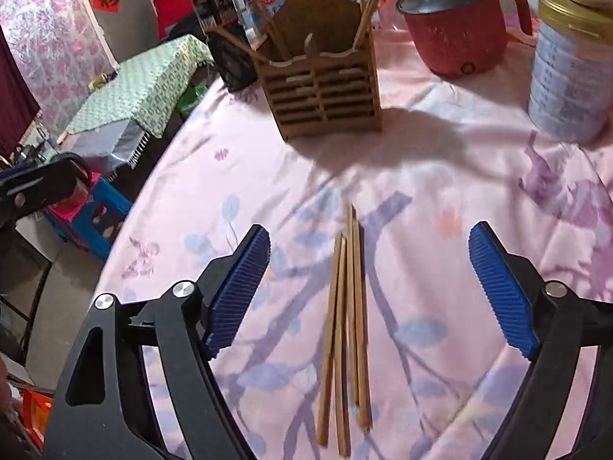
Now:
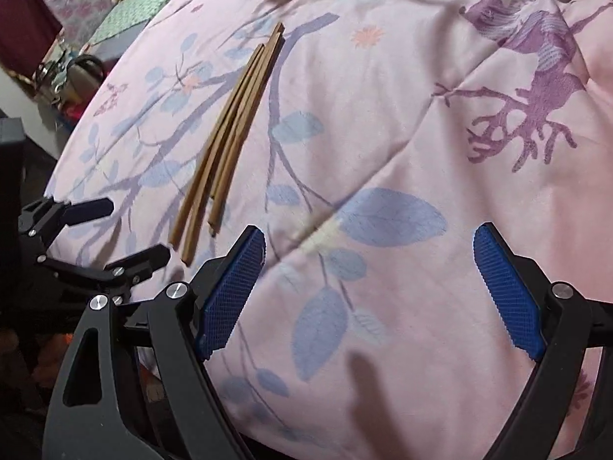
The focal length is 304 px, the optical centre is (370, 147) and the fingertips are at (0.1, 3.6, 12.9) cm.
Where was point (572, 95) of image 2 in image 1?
out of view
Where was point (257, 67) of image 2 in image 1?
[349, 265]
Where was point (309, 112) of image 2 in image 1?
[428, 317]
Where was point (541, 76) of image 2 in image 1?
[598, 251]
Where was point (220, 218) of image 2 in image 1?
[370, 417]
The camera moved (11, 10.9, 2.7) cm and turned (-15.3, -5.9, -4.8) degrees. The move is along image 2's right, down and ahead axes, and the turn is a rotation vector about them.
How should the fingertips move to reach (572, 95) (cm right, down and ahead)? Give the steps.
In image 1: out of view, so can't triangulate
Estimated depth ≈ 15.9 cm
Right of the camera ≈ 12.7 cm
Down from the camera ≈ -3.3 cm
From the fingertips = (right, down, depth) − fingertips = (12.7, -3.3, 15.9) − (0.1, 3.6, 12.9) = (12.6, -6.9, 3.0) cm
Between the fingers? no
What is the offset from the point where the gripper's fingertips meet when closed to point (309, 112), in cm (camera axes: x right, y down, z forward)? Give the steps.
In image 1: (428, 317)
Lens distortion: large, but it has little effect on this depth
Corrected for the turn = (428, 317) rotated by (15.3, 5.9, 4.8) degrees = (443, 230)
Shift in x = 443 − 309 = 134 px
Pixels from centre = 443 − 370 = 73 px
Depth = (focal length × move right − pixels from centre × move ahead) ÷ shift = (304 × 11 − 73 × 2.7) ÷ 134 = (3344 − 197.1) ÷ 134 = 3146.9 ÷ 134 = 23.5 cm
Right of the camera = (x − centre x) × depth ÷ focal length = (309 − 370) × 23.5 ÷ 304 = -4.7 cm
Down from the camera = (y − centre y) × depth ÷ focal length = (112 − 147) × 23.5 ÷ 304 = -2.7 cm
From the fingertips = (right, down, depth) − fingertips = (-4.7, -2.7, 23.5) − (0.1, 3.6, 12.9) = (-4.8, -6.3, 10.6) cm
Between the fingers? no
